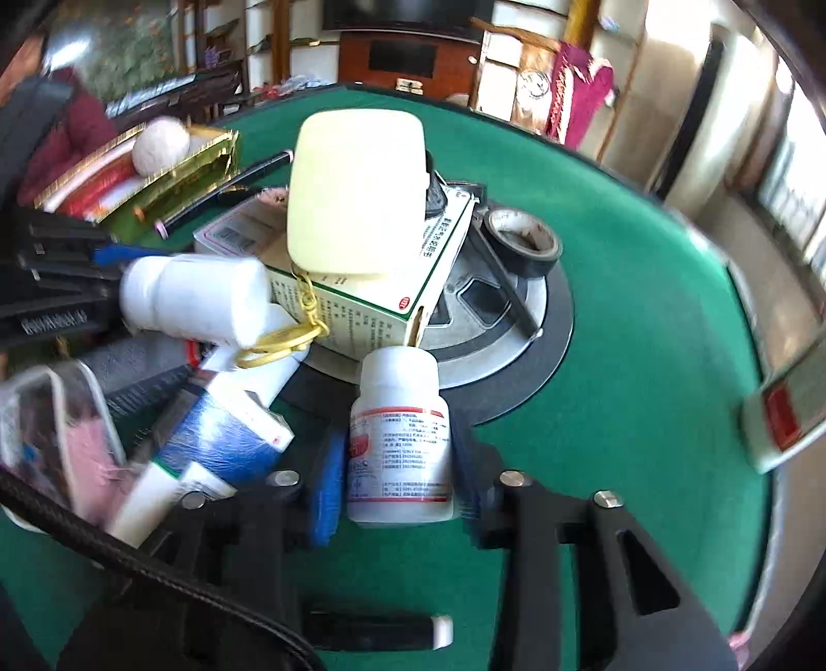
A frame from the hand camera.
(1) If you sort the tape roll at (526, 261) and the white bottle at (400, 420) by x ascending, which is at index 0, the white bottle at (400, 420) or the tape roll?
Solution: The white bottle
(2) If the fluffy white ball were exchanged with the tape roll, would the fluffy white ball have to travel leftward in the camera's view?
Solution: No
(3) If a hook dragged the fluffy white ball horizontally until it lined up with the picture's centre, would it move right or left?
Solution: Right
